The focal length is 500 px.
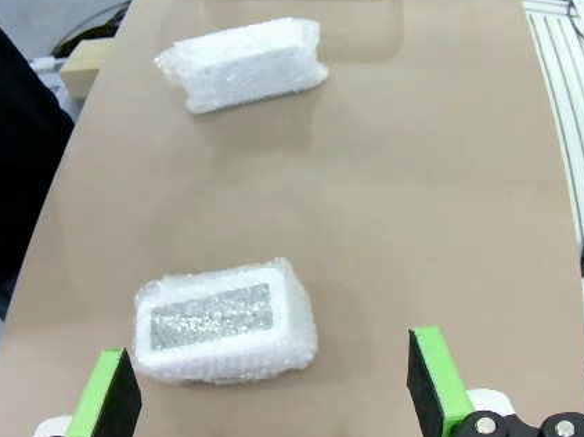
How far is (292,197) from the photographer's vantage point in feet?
1.721

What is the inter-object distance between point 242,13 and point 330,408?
1.746 ft

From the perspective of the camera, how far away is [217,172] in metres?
0.546

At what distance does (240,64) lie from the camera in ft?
1.729

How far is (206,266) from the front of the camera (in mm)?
495

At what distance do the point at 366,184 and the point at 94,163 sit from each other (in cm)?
31.8

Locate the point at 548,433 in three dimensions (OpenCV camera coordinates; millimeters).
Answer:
(57, 47, 94)

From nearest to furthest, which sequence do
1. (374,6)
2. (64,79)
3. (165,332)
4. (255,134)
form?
1. (165,332)
2. (255,134)
3. (374,6)
4. (64,79)

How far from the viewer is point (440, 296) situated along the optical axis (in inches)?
18.12

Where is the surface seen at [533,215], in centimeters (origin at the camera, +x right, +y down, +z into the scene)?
(25.5, -0.3, 49.1)

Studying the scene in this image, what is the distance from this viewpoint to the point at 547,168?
516mm

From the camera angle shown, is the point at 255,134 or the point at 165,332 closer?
the point at 165,332

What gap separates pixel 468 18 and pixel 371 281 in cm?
40.9

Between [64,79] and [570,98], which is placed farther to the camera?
[64,79]

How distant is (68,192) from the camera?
55.2 centimetres

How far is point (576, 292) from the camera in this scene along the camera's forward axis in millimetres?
447

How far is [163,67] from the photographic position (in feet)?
1.736

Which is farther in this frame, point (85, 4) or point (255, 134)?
point (85, 4)

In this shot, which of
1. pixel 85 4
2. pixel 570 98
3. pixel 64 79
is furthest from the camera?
pixel 85 4

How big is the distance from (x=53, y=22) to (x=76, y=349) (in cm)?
214.1

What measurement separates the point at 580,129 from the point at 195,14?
613 mm

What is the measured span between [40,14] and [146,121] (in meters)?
2.061

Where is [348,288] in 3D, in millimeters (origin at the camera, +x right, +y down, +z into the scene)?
(53, 66, 472)
